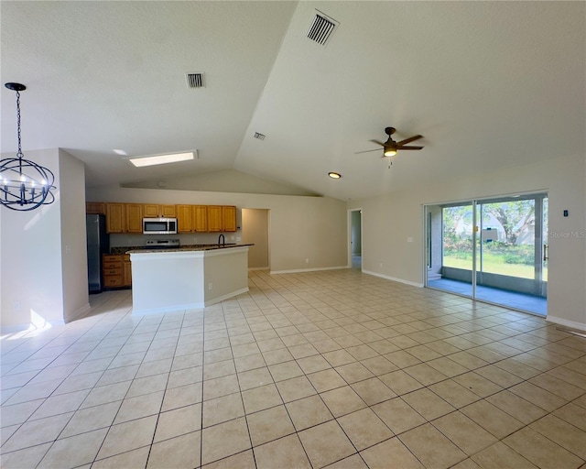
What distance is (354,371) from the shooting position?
8.02 feet

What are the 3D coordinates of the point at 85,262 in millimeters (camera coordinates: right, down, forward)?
(-3887, 523, 4473)

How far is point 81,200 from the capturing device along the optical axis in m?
4.28

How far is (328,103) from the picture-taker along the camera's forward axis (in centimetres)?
334

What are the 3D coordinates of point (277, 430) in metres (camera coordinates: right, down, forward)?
(-0.11, 1.43, 1.73)

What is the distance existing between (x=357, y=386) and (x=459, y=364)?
4.04 feet

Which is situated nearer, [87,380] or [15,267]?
[87,380]

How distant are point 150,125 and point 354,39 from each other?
2961 mm

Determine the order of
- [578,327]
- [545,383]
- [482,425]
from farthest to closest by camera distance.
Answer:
[578,327]
[545,383]
[482,425]

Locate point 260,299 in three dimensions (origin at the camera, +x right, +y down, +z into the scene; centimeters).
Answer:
(-68, 138, 502)

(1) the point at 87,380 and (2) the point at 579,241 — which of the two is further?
(2) the point at 579,241

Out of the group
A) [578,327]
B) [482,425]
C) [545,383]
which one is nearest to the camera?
[482,425]

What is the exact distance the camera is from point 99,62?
217 centimetres

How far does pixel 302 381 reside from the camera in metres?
2.29

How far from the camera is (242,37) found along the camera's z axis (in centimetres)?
224

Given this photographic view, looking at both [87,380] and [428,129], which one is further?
[428,129]

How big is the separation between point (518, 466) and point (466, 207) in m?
4.73

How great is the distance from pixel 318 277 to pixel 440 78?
573 centimetres

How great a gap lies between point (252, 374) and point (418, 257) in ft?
16.5

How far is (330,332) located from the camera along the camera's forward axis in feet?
11.0

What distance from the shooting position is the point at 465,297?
16.5 ft

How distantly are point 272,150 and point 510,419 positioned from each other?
5341 mm

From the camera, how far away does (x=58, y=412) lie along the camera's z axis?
1.93 m
